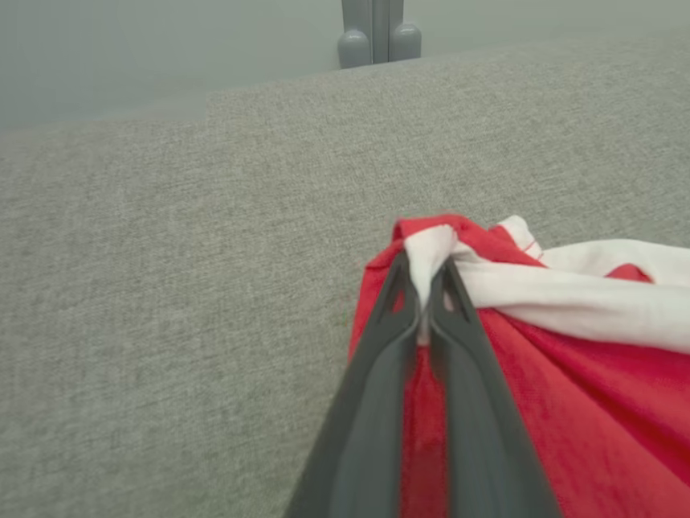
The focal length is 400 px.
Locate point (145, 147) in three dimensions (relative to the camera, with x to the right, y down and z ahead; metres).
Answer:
(-0.085, -0.048, 0.181)

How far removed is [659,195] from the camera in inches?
5.46

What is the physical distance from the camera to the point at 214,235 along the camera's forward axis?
147 millimetres

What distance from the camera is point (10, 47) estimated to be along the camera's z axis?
411 mm

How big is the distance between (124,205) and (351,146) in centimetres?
9.0

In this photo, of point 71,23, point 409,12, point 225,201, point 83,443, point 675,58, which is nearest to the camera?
point 83,443

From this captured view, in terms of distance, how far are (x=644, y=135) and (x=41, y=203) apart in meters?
0.258

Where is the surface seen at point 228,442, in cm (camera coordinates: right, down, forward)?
(-2.9, 4.7, 10.8)

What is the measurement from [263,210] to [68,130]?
0.112 m

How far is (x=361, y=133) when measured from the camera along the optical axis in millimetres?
175

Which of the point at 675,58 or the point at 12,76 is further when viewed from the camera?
the point at 12,76

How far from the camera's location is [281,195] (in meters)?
0.156

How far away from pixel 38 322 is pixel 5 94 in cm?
45.0

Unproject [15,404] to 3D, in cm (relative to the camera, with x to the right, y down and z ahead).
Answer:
(-8.9, 4.0, 11.9)

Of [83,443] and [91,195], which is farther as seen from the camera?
[91,195]

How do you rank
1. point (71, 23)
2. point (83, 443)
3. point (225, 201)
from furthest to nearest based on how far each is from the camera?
1. point (71, 23)
2. point (225, 201)
3. point (83, 443)

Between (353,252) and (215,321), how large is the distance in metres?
0.048

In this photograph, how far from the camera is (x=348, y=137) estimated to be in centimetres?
17.4

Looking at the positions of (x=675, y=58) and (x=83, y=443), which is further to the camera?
(x=675, y=58)

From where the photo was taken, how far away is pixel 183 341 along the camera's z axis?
4.90 inches

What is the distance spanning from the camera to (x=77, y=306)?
0.135 meters

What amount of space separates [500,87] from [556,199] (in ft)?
0.272

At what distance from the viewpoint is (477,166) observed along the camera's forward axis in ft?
0.513
